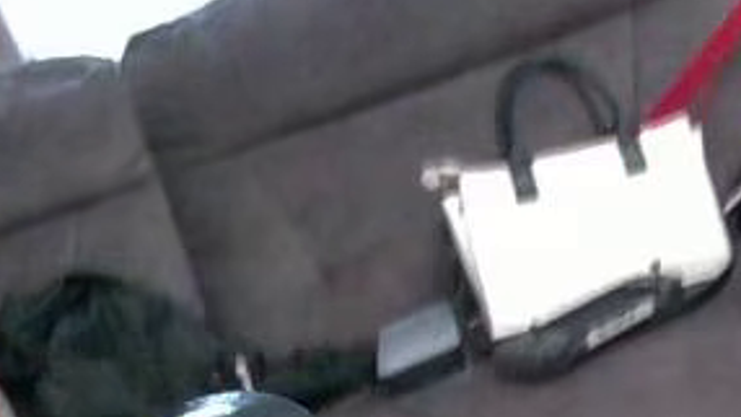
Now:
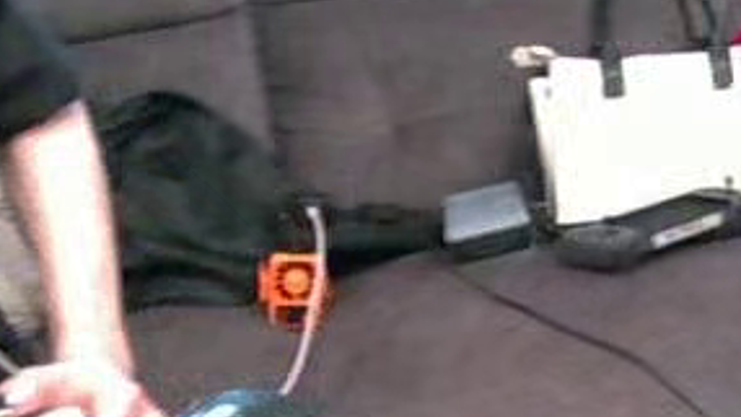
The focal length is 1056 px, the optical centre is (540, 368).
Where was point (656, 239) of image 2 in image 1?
[589, 339]
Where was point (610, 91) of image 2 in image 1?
[523, 197]
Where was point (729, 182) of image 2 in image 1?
[656, 268]
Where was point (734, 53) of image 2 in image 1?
[643, 137]
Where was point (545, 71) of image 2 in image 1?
[455, 188]
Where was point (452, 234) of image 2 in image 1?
[384, 368]
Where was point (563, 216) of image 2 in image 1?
[496, 330]
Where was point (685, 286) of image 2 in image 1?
[625, 381]
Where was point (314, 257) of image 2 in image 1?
hidden
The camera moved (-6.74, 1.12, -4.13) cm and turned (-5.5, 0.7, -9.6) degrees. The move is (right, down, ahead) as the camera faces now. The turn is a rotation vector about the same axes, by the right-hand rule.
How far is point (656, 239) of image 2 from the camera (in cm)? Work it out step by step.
Match in image 1: (589, 339)
Lens distortion: small
With the camera's turn undone = (589, 339) rotated by (5.5, -0.7, 9.6) degrees = (589, 245)
Disparity in x = 589 - 656 = -67 px
Pixels from centre = 589 - 540 = 49 px
Depth = (focal length · move right - pixels from centre · move ahead) / disparity = (1056 · (-6.74) - 49 · (-4.13)) / (-67) = (-7117.44 - (-202.37)) / (-67) = -6915.07 / (-67) = 103.2 cm
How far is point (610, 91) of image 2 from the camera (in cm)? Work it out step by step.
Match in image 1: (523, 197)
Lens distortion: small
With the camera's turn undone = (523, 197) rotated by (5.5, -0.7, 9.6) degrees = (548, 90)
Disparity in x = 548 - 610 = -62 px
Pixels from centre = 548 - 540 = 8 px
Depth = (focal length · move right - pixels from centre · move ahead) / disparity = (1056 · (-6.74) - 8 · (-4.13)) / (-62) = (-7117.44 - (-33.04)) / (-62) = -7084.4 / (-62) = 114.3 cm
